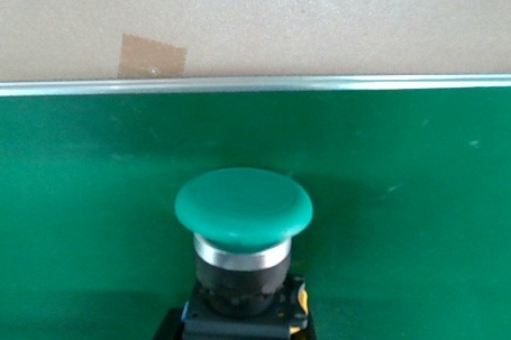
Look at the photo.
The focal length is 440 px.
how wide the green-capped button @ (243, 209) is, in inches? ~1.5 inches
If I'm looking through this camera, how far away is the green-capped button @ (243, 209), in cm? ~12.3 centimetres
